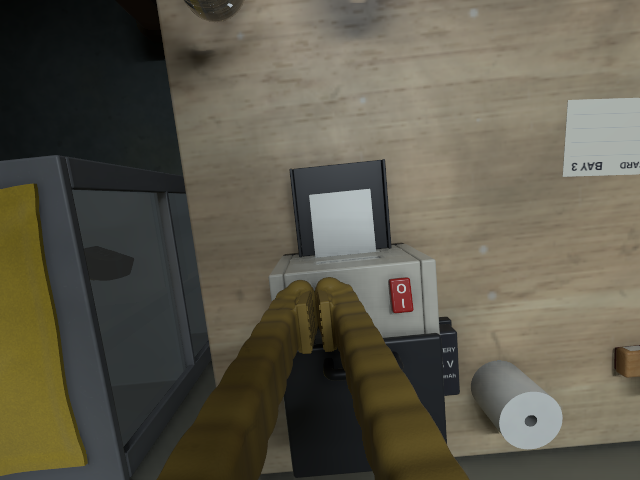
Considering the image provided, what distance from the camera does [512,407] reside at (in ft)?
0.983

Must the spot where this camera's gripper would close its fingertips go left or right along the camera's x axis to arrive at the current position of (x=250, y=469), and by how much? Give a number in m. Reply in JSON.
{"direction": "left", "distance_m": 0.019}

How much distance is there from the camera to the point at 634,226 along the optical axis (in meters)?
0.335

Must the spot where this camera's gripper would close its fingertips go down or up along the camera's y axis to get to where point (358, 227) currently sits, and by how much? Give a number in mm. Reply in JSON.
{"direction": "up", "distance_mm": 61}

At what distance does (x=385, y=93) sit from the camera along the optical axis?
1.044ft

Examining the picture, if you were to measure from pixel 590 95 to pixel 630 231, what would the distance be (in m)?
0.149

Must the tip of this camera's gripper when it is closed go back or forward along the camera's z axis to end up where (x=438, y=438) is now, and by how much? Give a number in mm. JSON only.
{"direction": "back", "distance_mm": 147}

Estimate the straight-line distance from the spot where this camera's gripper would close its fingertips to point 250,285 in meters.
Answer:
0.137

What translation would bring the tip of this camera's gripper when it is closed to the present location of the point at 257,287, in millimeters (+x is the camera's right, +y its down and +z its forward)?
(-66, 2, 116)

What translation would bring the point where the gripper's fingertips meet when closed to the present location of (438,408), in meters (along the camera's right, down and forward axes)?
(0.095, 0.082, 0.018)

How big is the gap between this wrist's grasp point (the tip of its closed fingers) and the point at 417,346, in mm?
84

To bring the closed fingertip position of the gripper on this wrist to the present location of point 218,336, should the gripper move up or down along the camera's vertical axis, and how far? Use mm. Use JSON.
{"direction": "down", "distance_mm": 58}

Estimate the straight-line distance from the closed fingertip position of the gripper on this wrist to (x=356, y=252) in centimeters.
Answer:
9.0

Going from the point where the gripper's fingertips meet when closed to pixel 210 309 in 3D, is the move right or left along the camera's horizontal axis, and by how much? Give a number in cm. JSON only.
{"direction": "left", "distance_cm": 11.8}

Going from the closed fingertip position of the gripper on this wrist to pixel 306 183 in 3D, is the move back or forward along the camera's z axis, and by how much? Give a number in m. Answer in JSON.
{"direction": "forward", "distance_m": 0.072}

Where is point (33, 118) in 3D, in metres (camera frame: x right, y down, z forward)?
(-1.060, -0.450, 1.169)

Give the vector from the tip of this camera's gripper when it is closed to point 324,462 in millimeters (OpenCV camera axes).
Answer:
(6, 129, 25)

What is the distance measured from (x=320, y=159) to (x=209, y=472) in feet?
0.941

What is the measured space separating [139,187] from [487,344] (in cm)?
50.9

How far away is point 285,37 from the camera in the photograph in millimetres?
312
